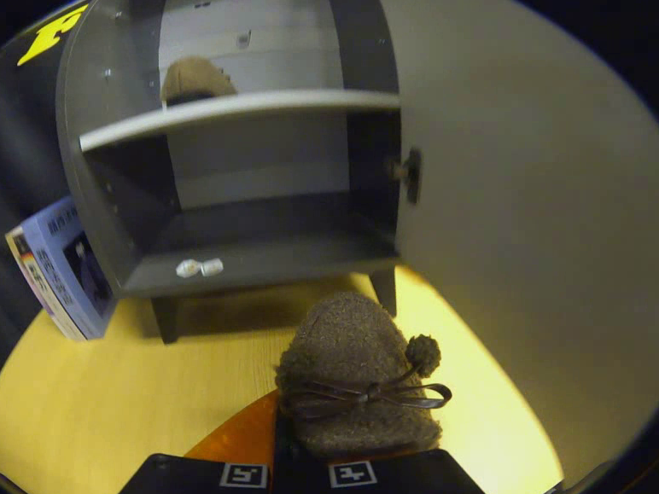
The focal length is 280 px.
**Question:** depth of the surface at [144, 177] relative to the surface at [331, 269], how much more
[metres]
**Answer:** 0.051 meters

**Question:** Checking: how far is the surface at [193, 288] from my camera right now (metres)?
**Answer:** 0.250 meters

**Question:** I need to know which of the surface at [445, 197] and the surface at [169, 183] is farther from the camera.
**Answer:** the surface at [169, 183]

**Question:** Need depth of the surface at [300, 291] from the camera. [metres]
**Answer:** 0.386 meters

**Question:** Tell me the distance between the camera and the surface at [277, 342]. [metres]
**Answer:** 0.299 meters

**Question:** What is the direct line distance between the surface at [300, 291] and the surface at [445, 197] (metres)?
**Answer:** 0.254 meters

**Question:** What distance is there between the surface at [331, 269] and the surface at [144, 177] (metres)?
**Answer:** 0.314 meters

